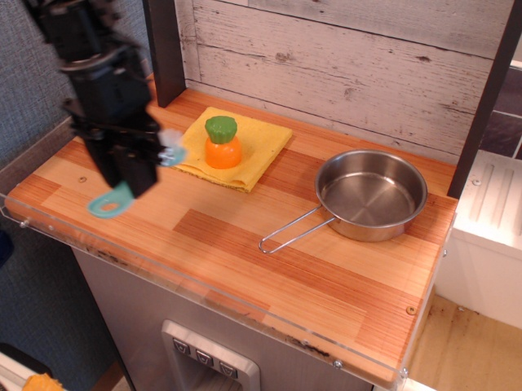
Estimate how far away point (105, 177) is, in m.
0.396
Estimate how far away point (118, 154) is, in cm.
35.6
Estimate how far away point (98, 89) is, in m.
0.330
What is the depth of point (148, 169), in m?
0.381
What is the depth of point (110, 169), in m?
0.393
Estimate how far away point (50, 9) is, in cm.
30.2
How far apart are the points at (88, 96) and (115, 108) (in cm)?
1.9
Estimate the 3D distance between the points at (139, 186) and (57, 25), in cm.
12.3
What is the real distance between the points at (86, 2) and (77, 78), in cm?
5.2
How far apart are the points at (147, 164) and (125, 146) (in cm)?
3.4
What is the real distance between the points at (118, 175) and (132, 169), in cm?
4.8
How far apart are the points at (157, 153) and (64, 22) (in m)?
0.099
